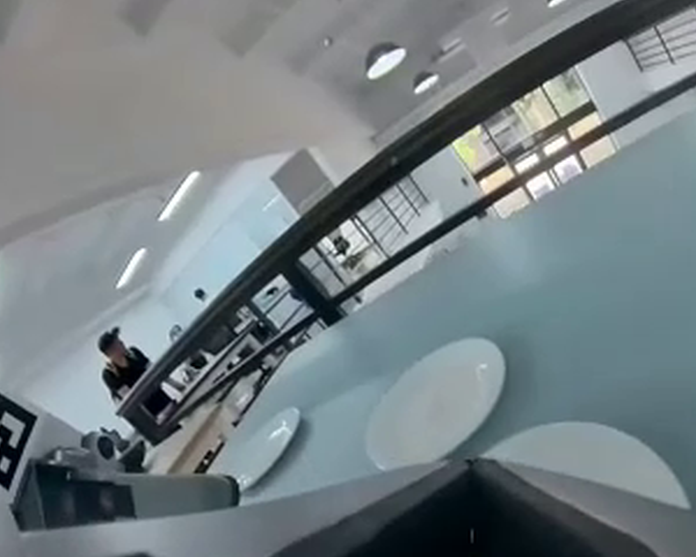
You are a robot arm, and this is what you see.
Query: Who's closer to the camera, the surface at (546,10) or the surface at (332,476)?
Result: The surface at (332,476)
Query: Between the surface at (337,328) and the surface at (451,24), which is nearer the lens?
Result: The surface at (337,328)
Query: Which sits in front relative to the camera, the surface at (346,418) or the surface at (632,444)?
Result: The surface at (632,444)
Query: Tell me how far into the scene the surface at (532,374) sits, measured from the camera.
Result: 24.6 cm
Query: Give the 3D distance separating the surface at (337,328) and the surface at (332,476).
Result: 50.8 cm
